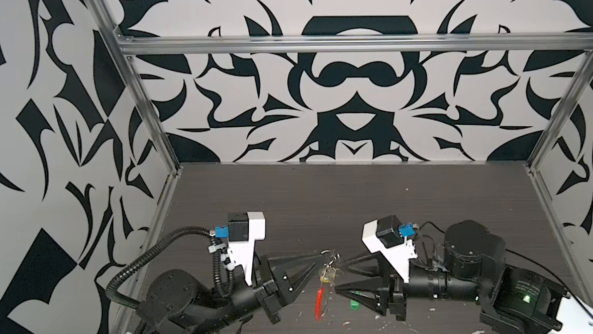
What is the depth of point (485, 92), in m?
1.083
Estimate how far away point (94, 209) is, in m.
0.879
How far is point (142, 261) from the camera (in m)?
0.388
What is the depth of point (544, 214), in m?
1.136
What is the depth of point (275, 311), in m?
0.497
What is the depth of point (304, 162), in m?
1.276
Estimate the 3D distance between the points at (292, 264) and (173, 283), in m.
0.150
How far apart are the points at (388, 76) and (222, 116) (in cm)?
50.1
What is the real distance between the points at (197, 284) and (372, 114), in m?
0.830
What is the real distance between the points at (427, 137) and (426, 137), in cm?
0.7
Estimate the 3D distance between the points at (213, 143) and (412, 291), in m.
0.908
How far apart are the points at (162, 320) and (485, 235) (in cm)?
38.4
